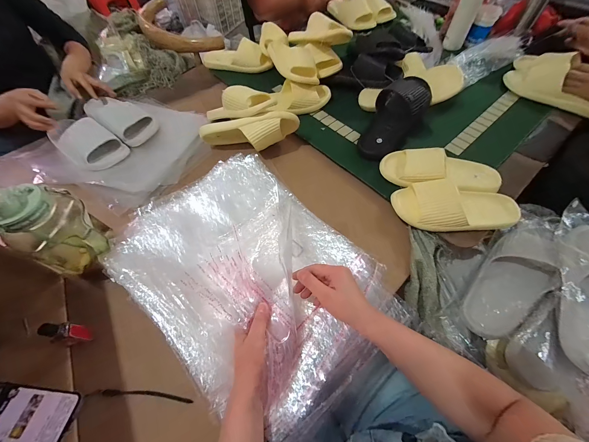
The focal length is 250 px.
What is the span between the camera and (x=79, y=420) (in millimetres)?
376

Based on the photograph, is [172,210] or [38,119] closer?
[172,210]

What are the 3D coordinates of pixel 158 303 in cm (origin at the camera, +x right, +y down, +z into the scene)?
(-22.6, 13.6, 41.3)

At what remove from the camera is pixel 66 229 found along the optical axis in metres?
0.413

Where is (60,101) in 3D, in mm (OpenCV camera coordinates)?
(-713, -363, 760)

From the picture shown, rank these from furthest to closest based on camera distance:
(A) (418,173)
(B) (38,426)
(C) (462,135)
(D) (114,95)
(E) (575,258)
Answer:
1. (D) (114,95)
2. (C) (462,135)
3. (A) (418,173)
4. (E) (575,258)
5. (B) (38,426)

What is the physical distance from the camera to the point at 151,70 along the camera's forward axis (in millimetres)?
844

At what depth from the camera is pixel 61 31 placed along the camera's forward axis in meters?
0.822

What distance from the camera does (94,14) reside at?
0.904m

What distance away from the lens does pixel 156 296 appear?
1.363 feet

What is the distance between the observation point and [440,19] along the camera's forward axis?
1.006 metres

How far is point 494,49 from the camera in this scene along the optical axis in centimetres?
81.3

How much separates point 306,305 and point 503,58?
3.356 ft

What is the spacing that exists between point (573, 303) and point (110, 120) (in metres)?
1.008

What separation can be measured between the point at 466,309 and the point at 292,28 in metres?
1.176

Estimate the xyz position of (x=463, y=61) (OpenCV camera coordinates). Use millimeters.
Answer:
(553, -524, 819)

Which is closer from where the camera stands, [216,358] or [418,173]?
[216,358]

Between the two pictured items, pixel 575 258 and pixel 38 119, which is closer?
pixel 575 258

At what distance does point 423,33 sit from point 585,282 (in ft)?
3.216

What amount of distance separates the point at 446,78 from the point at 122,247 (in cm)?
87.6

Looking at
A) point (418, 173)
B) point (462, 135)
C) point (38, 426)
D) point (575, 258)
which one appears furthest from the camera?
point (462, 135)

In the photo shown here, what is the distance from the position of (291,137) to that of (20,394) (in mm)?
703

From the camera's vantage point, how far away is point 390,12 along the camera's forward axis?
1003 mm
